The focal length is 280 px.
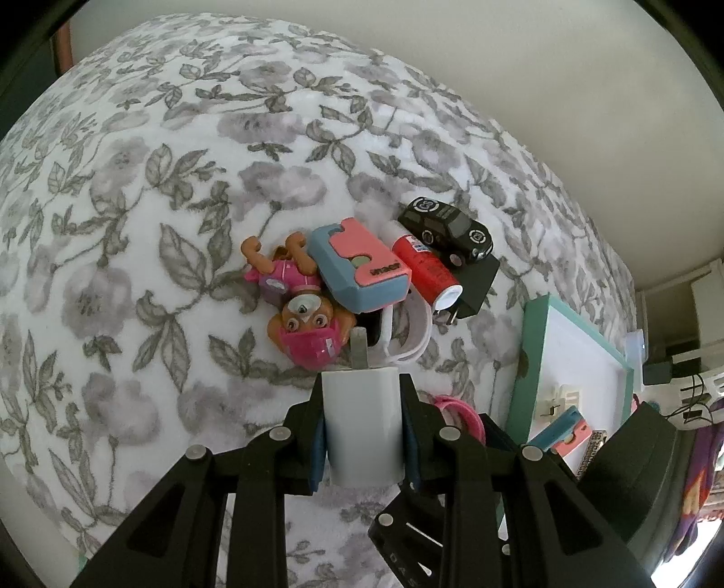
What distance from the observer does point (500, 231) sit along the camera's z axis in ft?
0.81

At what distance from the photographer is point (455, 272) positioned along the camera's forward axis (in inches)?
7.32

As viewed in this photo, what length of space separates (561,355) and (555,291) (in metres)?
0.07

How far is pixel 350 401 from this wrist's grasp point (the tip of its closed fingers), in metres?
0.04

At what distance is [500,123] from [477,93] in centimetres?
6.4

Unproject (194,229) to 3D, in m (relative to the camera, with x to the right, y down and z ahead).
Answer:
(-0.114, -0.056, 0.161)

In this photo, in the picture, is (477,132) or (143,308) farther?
(477,132)

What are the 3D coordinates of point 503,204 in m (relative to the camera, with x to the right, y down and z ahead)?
(0.156, -0.117, 0.260)

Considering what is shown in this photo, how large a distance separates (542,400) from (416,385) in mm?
147

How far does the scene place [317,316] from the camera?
145 millimetres

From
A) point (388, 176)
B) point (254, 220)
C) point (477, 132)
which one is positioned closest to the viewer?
point (254, 220)

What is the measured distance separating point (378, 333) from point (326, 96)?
0.25m

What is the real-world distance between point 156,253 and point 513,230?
1.072 ft

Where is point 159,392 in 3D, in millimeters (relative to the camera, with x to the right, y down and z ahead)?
(-123, 50, 132)

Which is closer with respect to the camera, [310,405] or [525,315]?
[310,405]

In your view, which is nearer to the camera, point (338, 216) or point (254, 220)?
point (254, 220)

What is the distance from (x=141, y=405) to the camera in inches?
4.94

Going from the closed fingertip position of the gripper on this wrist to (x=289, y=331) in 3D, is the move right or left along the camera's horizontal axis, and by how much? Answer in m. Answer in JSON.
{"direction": "left", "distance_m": 0.038}

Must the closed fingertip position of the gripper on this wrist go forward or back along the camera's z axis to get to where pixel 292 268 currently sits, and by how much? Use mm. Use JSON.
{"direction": "forward", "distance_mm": 24}

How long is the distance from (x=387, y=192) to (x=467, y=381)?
0.17 metres

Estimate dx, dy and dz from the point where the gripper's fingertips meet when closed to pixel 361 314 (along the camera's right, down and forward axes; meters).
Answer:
(0.001, -0.033, 0.029)

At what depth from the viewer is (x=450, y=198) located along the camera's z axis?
0.776 feet

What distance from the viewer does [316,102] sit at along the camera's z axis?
0.723ft

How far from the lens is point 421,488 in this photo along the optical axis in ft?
0.22

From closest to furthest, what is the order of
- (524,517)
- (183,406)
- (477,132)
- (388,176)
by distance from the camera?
1. (524,517)
2. (183,406)
3. (388,176)
4. (477,132)

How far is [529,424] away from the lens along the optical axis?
175mm

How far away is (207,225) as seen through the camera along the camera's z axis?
16.5cm
